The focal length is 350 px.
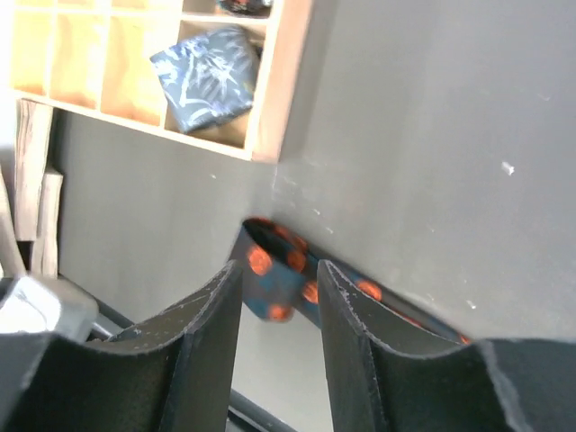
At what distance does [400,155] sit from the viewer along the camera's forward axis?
0.29m

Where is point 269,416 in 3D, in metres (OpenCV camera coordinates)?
(-0.020, 0.214, 0.379)

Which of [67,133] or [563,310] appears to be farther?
[67,133]

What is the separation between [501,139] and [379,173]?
93 mm

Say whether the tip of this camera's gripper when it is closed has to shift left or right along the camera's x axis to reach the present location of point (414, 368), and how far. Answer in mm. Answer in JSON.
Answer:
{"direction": "right", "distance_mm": 19}

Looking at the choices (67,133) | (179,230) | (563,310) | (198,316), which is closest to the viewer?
(198,316)

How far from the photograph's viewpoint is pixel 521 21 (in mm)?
243

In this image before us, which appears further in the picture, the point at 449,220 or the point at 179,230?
the point at 179,230

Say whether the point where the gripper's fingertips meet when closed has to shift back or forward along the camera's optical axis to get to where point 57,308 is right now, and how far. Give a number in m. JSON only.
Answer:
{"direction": "forward", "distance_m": 0.028}

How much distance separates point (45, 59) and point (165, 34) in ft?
0.63

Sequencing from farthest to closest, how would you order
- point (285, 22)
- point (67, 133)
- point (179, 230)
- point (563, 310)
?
point (67, 133) → point (179, 230) → point (285, 22) → point (563, 310)

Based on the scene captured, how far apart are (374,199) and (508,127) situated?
4.36 inches

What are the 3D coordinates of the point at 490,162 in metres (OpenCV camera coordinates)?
(0.150, -0.042, 0.260)

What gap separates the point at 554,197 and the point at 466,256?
0.234 feet

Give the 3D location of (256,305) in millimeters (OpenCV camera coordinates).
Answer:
(-28, 75, 308)

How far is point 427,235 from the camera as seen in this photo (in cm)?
28.6

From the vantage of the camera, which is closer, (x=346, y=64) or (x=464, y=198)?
(x=464, y=198)

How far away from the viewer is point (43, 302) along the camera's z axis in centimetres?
17.5

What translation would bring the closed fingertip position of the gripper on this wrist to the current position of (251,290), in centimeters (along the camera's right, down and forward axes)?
(-2.8, 4.2, 16.0)

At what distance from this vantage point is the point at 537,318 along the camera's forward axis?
0.25 m

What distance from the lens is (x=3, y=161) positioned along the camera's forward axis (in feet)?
1.52

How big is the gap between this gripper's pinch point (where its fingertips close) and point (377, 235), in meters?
0.18

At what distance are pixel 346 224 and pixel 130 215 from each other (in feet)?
0.97

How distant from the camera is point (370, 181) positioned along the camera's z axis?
12.00 inches

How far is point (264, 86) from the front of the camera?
0.958ft

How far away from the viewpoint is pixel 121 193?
46.7cm

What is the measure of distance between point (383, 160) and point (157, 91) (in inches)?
11.14
